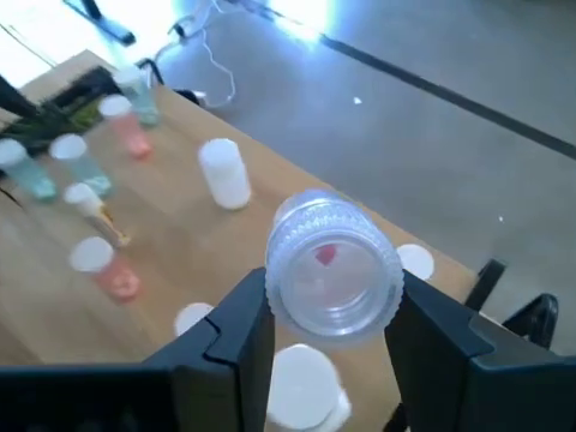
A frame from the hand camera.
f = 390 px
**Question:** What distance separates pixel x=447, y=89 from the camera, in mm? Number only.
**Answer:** 1821

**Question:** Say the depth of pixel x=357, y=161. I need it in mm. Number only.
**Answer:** 1626

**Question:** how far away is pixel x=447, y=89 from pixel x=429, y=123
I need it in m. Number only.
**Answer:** 0.246

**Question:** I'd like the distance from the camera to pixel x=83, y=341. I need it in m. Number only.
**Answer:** 0.448

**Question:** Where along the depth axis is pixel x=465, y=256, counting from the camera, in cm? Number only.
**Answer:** 136.8

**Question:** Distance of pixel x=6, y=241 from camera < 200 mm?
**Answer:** No.

